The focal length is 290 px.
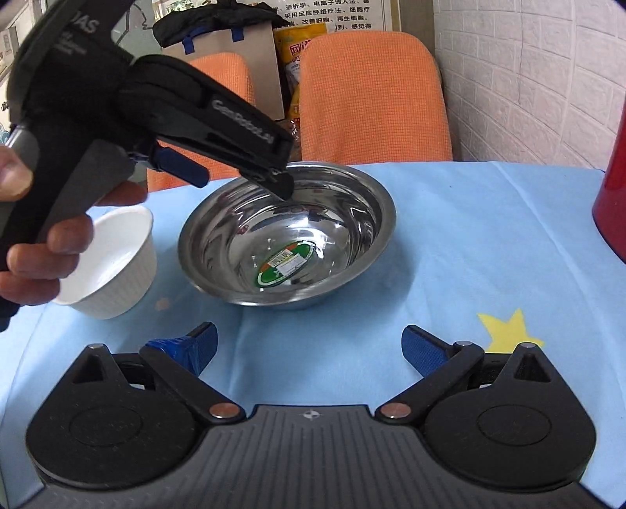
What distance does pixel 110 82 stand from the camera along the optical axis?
70mm

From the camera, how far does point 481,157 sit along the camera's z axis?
2.325 feet

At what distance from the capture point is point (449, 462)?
0.038 m

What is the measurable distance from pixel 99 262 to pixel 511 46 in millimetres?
816

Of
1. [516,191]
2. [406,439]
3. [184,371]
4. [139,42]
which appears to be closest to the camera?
[406,439]

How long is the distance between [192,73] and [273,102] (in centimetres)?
94.3

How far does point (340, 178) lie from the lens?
21.3cm

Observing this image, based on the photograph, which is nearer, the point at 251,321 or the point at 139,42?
the point at 251,321

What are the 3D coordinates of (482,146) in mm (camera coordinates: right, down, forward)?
(482, -305, 686)

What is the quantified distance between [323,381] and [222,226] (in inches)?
5.36

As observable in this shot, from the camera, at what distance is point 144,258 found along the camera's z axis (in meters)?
0.195

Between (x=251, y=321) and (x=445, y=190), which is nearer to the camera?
(x=251, y=321)

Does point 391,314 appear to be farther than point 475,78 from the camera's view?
No

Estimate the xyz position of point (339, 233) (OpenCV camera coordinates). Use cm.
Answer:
(2.0, -1.5, 21.8)

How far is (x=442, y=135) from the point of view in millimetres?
649

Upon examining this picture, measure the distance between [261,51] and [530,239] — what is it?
0.965 m

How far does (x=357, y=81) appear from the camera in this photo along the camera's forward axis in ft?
2.040

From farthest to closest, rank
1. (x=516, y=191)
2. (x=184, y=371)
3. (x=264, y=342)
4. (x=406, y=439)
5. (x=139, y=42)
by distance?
1. (x=139, y=42)
2. (x=516, y=191)
3. (x=264, y=342)
4. (x=184, y=371)
5. (x=406, y=439)

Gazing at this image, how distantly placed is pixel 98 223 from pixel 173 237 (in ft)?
0.268

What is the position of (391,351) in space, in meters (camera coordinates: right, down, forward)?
(0.044, 0.054, 0.154)

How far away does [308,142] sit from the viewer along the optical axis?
691 millimetres

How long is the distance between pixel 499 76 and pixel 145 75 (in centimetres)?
76.4

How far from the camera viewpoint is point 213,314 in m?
0.189
